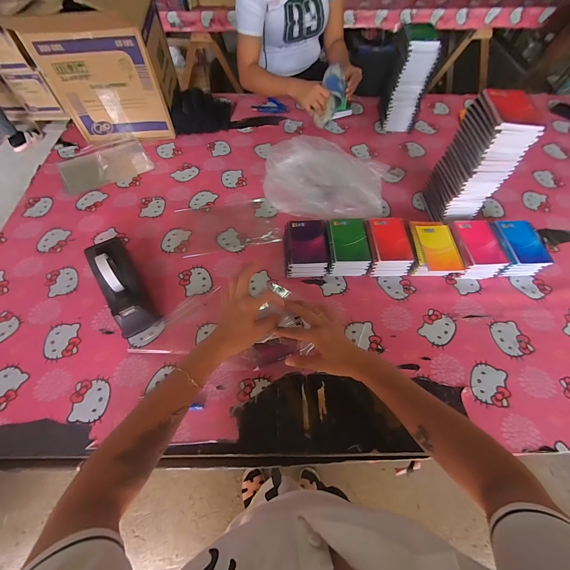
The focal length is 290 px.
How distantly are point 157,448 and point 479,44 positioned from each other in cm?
280.9

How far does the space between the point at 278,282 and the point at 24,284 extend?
0.611 meters

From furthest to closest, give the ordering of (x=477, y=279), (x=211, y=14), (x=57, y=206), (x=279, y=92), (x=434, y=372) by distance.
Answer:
(x=211, y=14) > (x=279, y=92) > (x=57, y=206) > (x=477, y=279) > (x=434, y=372)

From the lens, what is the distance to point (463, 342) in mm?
636

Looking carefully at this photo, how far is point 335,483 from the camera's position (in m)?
1.257

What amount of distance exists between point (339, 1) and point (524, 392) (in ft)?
4.404

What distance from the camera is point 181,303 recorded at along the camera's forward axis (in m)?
0.665

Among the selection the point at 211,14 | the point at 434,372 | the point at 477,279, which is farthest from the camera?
the point at 211,14

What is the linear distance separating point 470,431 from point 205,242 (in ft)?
2.164

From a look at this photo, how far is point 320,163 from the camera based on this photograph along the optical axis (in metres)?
0.805

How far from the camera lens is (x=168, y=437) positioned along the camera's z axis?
0.369 m

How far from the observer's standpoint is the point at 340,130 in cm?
104.8

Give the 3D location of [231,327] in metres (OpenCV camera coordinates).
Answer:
(-0.077, 0.061, 0.418)

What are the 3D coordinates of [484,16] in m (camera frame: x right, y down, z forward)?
(1.217, -1.643, 1.826)

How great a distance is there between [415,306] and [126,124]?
1052 mm

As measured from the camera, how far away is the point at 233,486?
121.5cm

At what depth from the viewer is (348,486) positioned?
1.264 meters

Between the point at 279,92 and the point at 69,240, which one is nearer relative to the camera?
the point at 69,240

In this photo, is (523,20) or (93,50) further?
(523,20)

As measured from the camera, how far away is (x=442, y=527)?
1156 mm

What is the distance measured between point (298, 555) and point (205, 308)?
1.619ft

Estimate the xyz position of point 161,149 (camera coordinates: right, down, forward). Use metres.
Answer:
(-0.412, -0.451, 0.973)

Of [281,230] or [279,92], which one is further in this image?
[279,92]
